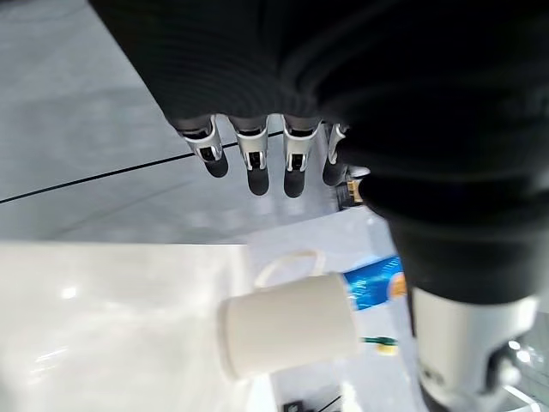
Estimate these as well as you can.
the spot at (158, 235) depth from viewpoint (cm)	53.0
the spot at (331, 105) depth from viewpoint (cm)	5.7
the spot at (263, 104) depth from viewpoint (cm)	7.2
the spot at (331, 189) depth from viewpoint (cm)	55.0
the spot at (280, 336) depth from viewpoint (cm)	26.3
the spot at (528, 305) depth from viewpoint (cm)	6.9
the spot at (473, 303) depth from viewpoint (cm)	7.6
